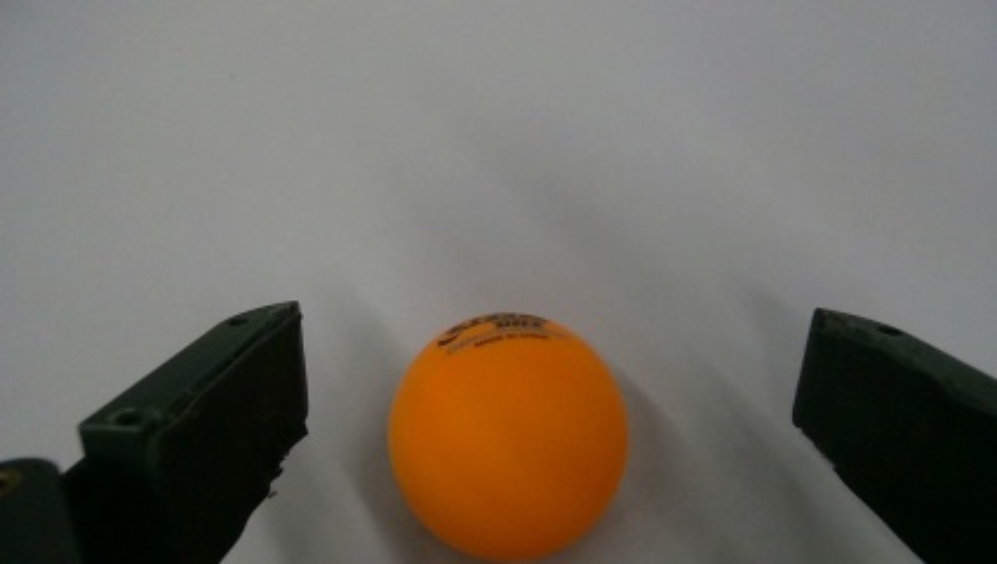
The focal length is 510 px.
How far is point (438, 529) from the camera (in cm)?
8.0
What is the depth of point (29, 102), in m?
0.15
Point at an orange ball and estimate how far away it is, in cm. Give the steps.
Location: (506, 428)
Endpoints: (389, 435), (626, 435)
Size in the image = 626 - 389 = 237 px
Real size ≈ 3.8 cm
Depth = focal length × real size / size in the image = 510 × 3.8 / 237 = 8.2 cm
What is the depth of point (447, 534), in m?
0.08
